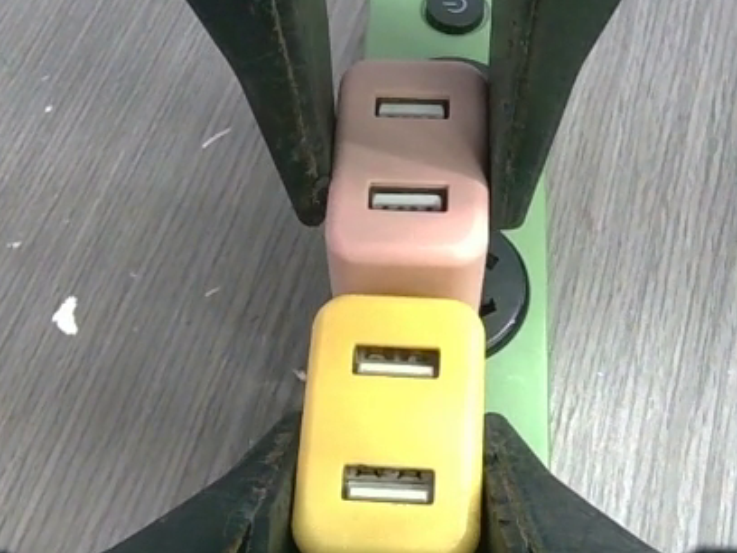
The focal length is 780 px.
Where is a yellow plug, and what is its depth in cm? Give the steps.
Pixel: (391, 449)
Edge pixels: (301, 442), (483, 448)
Apparent span = √((483 - 301)² + (448 - 442)²) = 182 px
Real span ≈ 2.5 cm
Distance from the camera = focal length × real span / apparent span = 780 × 2.5 / 182 = 10.7 cm
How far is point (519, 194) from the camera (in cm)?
12.5
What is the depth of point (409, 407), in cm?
10.9
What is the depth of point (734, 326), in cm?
20.0
